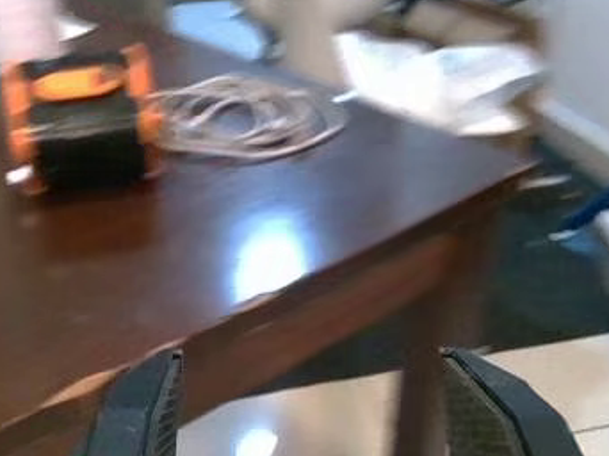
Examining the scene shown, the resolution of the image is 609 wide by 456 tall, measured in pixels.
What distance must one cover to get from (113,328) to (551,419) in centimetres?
30.1

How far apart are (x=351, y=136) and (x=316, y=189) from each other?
0.092 meters

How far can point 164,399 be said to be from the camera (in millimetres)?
89

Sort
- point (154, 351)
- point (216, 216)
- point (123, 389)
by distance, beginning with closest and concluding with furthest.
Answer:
point (123, 389)
point (154, 351)
point (216, 216)

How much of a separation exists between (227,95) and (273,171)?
142mm

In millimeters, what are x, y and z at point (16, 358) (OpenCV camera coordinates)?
(-140, 63, 335)

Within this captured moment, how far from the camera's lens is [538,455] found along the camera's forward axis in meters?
0.081

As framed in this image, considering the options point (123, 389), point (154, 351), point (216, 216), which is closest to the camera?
point (123, 389)

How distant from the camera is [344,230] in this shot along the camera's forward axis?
1.449ft

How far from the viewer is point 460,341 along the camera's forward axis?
56.6 cm

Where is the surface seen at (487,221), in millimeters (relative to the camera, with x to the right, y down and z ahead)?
(123, -3, 508)

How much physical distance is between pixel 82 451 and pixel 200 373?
0.961ft

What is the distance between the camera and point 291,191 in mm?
488

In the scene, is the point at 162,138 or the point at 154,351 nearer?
the point at 154,351

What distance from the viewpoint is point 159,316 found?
369 millimetres

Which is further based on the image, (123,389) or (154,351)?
(154,351)

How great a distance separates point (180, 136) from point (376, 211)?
0.586 feet

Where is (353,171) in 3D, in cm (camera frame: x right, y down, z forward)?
(3.3, -3.9, 51.3)

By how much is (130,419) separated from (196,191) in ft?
1.353

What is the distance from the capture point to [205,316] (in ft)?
1.211

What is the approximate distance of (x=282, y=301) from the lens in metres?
0.391

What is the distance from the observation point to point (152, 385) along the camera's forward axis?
0.296 ft
